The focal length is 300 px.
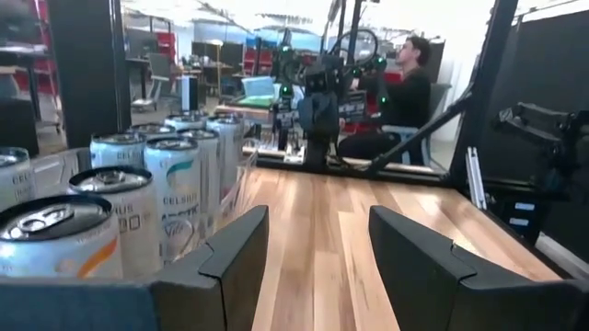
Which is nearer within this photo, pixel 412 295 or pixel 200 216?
pixel 412 295

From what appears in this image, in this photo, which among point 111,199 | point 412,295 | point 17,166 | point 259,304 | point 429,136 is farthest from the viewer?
point 429,136

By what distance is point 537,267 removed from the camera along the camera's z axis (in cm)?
44.3

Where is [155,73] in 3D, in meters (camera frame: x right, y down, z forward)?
(-2.092, -1.421, 4.413)

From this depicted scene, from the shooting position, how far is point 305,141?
32.15 inches

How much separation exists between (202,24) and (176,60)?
63.8 cm

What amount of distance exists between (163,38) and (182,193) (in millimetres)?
4745

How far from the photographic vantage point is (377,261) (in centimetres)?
9.8

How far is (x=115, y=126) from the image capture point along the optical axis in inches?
104.08

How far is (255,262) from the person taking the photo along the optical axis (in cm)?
8.3

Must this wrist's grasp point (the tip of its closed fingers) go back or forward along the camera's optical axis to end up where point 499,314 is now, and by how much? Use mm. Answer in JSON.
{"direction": "back", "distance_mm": 61}

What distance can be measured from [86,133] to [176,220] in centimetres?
264.7

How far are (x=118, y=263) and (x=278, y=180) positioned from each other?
1.687 ft

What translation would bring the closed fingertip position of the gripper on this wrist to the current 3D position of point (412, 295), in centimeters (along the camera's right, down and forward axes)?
(2.0, 1.4, -3.4)

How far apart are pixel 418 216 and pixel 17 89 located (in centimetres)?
411.9

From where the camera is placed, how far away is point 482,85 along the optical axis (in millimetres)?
672

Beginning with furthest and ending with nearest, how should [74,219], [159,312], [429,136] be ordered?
1. [429,136]
2. [74,219]
3. [159,312]

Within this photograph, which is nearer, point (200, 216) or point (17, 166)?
point (17, 166)

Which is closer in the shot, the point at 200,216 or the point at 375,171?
the point at 200,216

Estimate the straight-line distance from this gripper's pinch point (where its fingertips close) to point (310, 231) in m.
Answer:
0.387

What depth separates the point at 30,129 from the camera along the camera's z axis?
2852 mm

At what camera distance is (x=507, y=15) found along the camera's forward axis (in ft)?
2.040

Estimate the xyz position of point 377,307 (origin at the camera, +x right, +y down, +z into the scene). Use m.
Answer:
(0.093, 0.159, 0.338)

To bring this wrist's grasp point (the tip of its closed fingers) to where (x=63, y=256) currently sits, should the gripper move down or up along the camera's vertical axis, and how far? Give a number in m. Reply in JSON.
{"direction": "down", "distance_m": 0.025}

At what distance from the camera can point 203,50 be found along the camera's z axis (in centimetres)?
425.1

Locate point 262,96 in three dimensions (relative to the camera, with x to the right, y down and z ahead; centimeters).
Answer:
(-21.1, -45.2, 186.3)

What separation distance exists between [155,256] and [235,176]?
0.234 m
